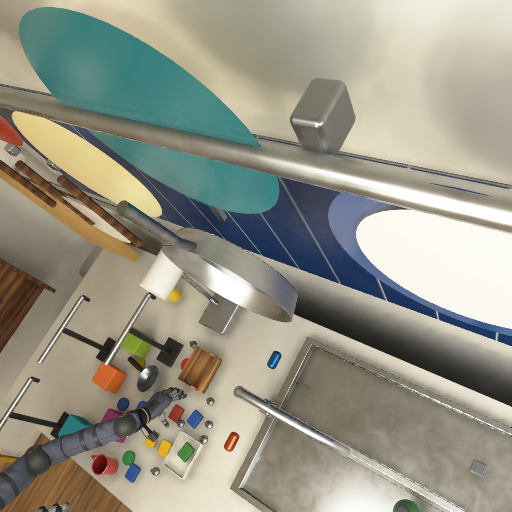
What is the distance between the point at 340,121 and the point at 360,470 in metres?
1.281

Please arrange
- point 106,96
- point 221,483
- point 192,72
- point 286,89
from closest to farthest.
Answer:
1. point 106,96
2. point 286,89
3. point 192,72
4. point 221,483

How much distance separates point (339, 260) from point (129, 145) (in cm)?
95.7

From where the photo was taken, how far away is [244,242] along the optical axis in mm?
1924

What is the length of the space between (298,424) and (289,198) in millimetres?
612

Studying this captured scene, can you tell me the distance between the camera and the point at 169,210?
2.067 m

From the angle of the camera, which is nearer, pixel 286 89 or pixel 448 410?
pixel 286 89

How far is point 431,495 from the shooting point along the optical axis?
133.4 cm

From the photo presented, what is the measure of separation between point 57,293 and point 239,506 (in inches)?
72.02

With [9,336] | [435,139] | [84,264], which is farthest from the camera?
[84,264]

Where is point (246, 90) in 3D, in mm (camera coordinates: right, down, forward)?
(-19, -333, 970)

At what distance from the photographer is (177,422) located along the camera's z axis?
68.40 inches

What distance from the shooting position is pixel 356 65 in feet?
2.473

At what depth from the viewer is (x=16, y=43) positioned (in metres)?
1.336

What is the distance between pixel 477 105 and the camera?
703 millimetres

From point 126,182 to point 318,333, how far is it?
1009 mm

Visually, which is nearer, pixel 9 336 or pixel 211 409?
pixel 211 409

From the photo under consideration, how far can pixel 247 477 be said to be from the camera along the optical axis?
1577 millimetres

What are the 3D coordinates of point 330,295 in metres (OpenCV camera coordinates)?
(0.312, 0.165, 2.016)

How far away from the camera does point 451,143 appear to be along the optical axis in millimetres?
804

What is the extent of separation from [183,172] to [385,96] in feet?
1.153

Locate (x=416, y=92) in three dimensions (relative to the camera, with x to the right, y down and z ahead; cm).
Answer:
(24.7, -25.1, 74.1)

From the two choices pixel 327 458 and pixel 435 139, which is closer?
pixel 435 139
